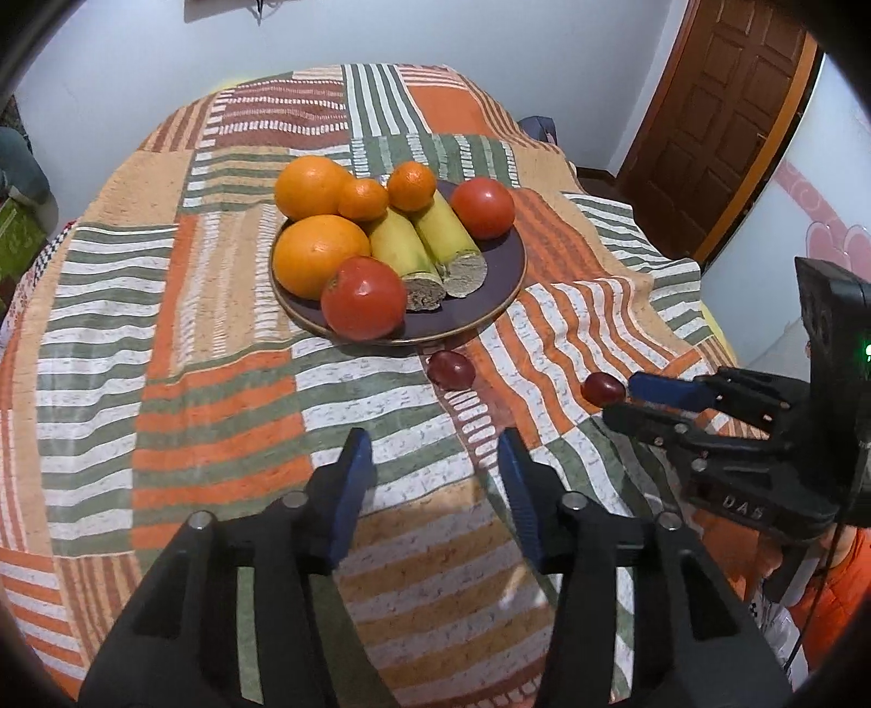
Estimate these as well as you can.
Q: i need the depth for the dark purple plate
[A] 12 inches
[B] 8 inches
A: [B] 8 inches
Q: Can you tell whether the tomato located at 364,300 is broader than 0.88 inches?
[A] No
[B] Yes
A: [B] Yes
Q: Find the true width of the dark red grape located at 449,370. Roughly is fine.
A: 1 inch
